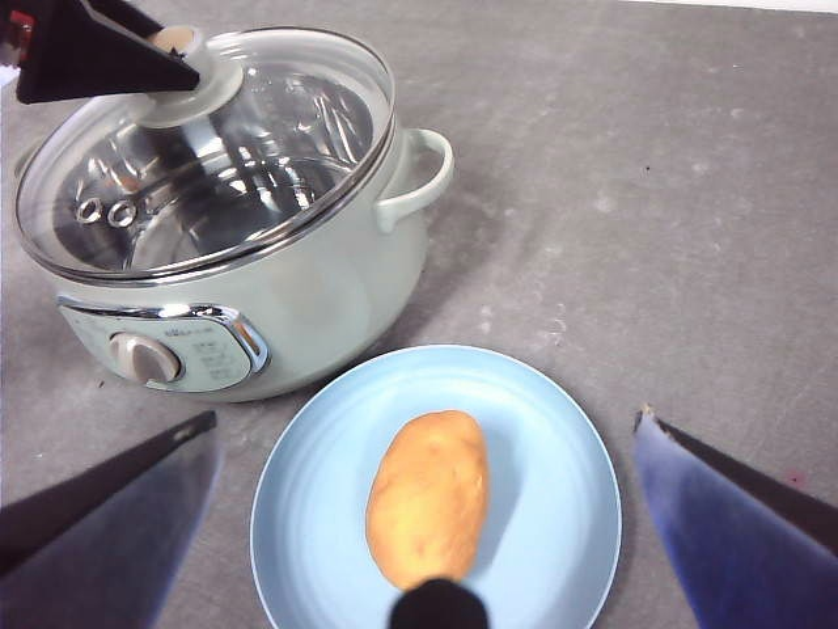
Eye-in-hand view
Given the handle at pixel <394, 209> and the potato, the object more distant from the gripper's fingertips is the handle.
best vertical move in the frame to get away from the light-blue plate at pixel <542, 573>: up
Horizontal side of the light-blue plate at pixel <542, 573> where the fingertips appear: left
